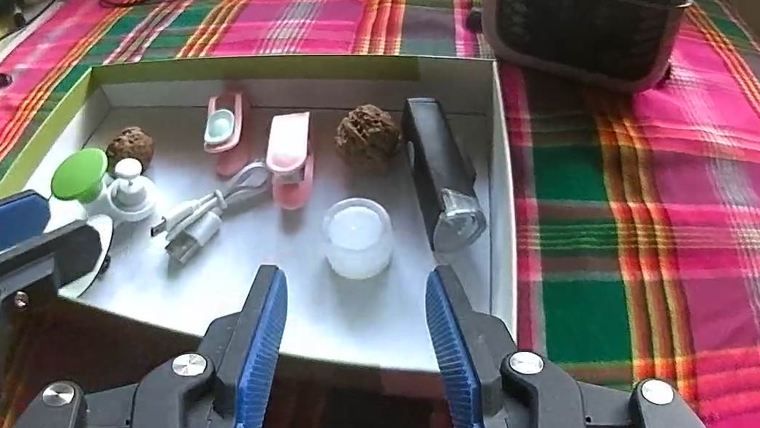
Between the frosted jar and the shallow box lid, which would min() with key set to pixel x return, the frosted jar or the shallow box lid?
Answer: the frosted jar
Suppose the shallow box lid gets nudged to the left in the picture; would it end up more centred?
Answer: yes
